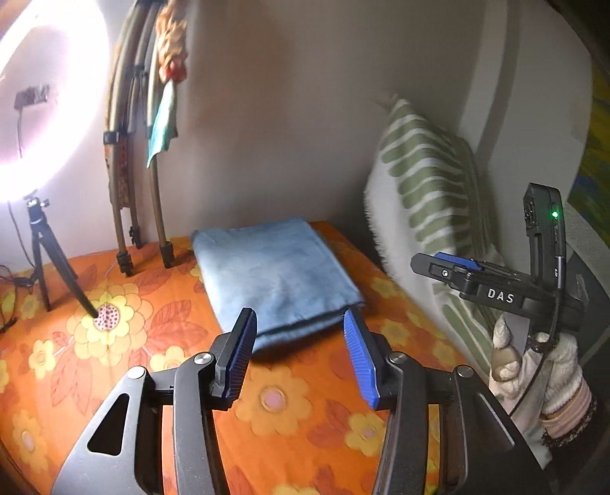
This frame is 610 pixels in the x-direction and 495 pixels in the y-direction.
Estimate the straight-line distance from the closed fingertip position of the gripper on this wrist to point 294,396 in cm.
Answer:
20.1

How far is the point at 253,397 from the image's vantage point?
24.6 cm

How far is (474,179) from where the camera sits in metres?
0.672

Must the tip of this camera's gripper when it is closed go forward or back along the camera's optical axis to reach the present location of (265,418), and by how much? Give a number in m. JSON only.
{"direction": "forward", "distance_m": 0.096}

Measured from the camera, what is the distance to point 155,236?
1.362ft

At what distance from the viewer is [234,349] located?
3.22 inches

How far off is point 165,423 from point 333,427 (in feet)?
0.677

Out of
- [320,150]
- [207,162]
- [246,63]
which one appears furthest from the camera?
[320,150]

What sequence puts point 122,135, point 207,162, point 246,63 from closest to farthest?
point 122,135 → point 246,63 → point 207,162

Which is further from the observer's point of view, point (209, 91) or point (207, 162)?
point (207, 162)

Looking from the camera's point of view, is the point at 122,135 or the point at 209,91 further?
the point at 209,91

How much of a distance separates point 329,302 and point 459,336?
1.193ft

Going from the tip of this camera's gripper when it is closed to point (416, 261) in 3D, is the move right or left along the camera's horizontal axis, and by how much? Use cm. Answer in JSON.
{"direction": "right", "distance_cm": 10.1}

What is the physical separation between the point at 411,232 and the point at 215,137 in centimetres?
48.0

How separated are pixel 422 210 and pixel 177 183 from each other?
21.04 inches

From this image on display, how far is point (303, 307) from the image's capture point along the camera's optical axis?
34.3 centimetres

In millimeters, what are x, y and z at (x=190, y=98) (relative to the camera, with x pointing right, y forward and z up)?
(-184, 295, 255)

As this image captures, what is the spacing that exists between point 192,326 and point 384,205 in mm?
487

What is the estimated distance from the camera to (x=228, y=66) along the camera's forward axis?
0.938 ft

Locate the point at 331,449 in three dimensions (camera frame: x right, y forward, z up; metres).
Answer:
(0.036, 0.203, -0.241)

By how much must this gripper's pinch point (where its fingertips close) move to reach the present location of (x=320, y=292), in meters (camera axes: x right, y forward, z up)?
(0.032, 0.242, -0.033)

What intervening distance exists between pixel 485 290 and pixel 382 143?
0.508 m

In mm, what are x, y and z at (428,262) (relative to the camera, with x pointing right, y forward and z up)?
(109, 177, -10)

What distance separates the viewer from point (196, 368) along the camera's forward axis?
0.066 meters

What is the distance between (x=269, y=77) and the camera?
1.102 feet

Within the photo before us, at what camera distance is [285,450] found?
7.68 inches

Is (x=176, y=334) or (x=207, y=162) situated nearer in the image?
(x=176, y=334)
